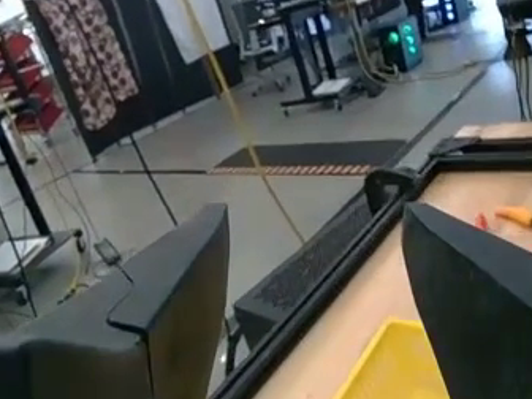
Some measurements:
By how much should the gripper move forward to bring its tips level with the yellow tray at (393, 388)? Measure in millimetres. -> 187
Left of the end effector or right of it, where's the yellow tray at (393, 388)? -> right
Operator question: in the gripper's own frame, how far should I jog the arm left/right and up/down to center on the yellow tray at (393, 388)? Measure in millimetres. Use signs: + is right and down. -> 73, 236
